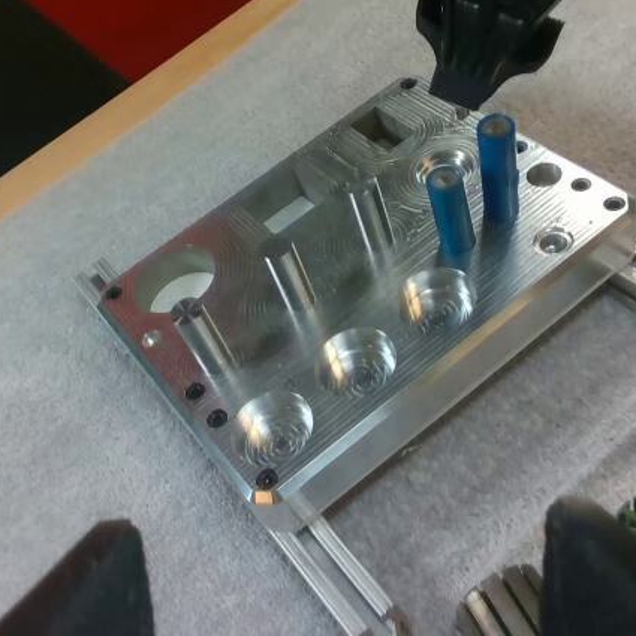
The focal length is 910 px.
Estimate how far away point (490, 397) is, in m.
0.462
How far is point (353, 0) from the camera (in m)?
0.715
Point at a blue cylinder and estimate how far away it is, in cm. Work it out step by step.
Location: (494, 130)
Edges: (481, 171), (517, 168)
Span in the image = √((517 − 481)² + (171 − 168)²) = 36 px
True span ≈ 1.7 cm
Depth = focal length × true span ÷ span in the image = 910 × 1.7 ÷ 36 = 43.0 cm
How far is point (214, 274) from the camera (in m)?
0.486
